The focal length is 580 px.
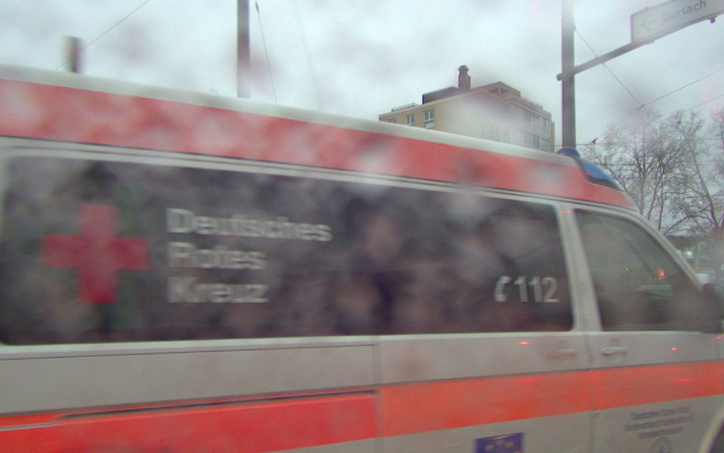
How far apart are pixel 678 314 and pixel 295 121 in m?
2.33

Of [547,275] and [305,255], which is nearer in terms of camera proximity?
[305,255]

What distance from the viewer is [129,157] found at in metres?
1.70

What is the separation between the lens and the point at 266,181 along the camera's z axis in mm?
2040

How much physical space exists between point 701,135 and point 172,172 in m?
11.2

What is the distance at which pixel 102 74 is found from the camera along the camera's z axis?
184cm

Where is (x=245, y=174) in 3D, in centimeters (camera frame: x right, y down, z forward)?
(-40, -17, 198)

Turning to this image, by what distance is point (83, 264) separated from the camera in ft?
4.98

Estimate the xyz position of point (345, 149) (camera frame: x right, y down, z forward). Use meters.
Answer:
(-0.07, -0.29, 2.31)

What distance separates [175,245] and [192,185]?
42 centimetres

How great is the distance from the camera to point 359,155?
7.76ft

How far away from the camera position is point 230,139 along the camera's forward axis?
200 centimetres

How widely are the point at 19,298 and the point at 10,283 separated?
5 cm

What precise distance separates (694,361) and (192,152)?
2893 millimetres

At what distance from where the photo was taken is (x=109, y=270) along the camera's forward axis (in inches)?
62.3

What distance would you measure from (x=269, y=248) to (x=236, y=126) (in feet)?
1.45

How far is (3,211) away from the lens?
164 cm

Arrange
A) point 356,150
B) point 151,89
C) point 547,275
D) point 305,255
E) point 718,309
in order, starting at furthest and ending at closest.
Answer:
point 718,309 > point 547,275 > point 356,150 > point 305,255 > point 151,89

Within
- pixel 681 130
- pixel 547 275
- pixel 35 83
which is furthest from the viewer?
pixel 681 130

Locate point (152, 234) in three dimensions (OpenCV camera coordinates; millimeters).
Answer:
(-636, 23, 1716)

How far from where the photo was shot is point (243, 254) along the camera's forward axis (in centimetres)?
172

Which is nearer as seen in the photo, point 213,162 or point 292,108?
point 213,162
